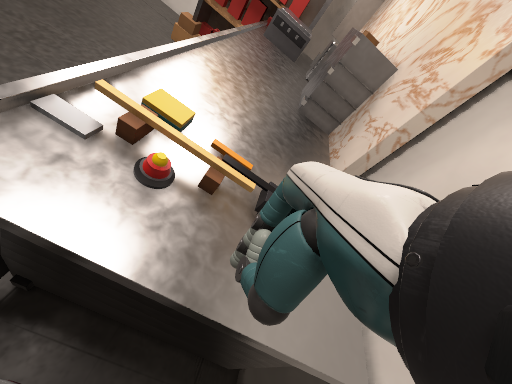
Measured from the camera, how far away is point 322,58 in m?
2.38

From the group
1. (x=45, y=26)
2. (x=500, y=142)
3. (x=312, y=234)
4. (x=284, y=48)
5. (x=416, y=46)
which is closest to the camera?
(x=312, y=234)

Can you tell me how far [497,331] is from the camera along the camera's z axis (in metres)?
0.03

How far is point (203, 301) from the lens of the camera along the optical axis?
551 mm

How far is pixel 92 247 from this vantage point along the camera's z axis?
485mm

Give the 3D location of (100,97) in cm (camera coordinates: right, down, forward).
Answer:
(-52.9, -32.2, 73.1)

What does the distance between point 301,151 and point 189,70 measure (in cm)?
79.6

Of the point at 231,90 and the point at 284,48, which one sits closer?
the point at 231,90

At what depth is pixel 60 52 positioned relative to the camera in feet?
6.33

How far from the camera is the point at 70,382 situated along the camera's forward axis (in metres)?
0.94

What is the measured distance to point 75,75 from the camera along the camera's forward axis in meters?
0.67

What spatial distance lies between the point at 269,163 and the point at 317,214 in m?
1.02

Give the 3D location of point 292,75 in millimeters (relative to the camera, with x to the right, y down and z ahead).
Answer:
(397, -1267, 2336)

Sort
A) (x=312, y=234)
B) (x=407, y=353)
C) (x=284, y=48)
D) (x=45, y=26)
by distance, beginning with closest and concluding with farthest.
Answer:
(x=407, y=353) < (x=312, y=234) < (x=45, y=26) < (x=284, y=48)

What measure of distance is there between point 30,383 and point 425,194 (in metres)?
1.50

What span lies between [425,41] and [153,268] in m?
1.96

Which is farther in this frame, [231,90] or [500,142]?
[231,90]

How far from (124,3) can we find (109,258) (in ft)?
13.53

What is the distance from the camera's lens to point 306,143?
150.1 centimetres

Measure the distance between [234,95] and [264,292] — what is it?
4.467 feet

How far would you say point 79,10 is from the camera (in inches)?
94.86

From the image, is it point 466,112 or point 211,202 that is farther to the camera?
point 466,112

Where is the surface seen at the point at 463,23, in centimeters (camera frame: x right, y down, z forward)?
(110.5, -89.8, 114.4)
